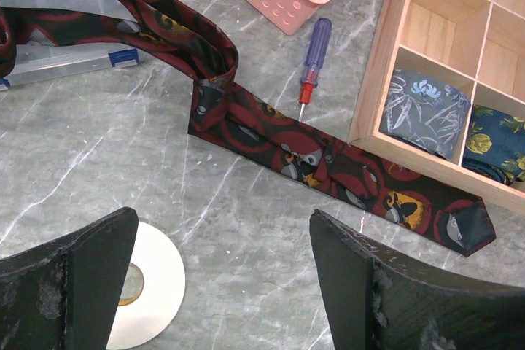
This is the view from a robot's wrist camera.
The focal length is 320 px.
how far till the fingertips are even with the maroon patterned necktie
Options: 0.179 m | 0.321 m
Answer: 0.179 m
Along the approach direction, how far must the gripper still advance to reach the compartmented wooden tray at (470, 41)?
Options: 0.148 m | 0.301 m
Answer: 0.301 m
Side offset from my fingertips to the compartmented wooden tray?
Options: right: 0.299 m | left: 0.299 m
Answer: right: 0.299 m
